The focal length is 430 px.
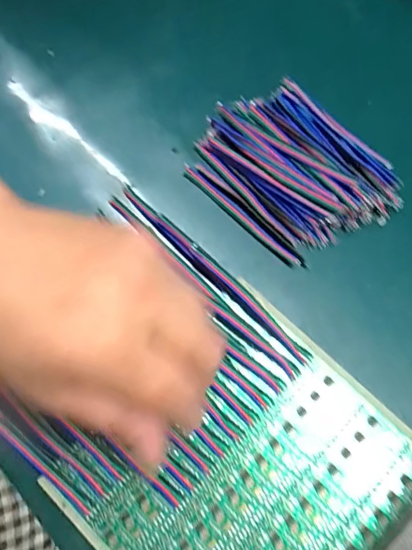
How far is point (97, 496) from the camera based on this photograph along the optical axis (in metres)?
0.229

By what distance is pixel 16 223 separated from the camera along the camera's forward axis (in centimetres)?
17.2

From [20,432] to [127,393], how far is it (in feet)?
0.378

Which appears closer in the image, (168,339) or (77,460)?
(168,339)

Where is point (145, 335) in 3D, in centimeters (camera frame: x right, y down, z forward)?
(-2.1, 2.2, 15.1)

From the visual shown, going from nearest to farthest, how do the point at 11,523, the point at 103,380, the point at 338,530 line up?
the point at 103,380 < the point at 338,530 < the point at 11,523

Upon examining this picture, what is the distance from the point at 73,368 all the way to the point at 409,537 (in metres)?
0.191

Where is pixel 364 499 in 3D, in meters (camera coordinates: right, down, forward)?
(0.087, 0.124, 0.231)

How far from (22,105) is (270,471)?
298 mm

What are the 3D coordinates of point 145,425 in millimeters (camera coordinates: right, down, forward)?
(-25, 63, 176)

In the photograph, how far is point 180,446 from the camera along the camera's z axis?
0.775ft

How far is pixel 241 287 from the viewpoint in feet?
0.870

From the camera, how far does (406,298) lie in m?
0.272

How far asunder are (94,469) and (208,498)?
0.065 m

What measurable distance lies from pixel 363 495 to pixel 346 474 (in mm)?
14

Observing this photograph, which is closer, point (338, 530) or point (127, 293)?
point (127, 293)

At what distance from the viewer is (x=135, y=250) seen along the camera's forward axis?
0.538ft

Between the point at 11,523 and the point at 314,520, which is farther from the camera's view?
the point at 11,523

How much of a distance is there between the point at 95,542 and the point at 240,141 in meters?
0.253

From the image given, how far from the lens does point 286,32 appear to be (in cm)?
57.6

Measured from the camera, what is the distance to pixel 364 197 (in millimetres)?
276

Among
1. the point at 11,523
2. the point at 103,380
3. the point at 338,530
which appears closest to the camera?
the point at 103,380

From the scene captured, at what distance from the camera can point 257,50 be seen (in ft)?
1.874
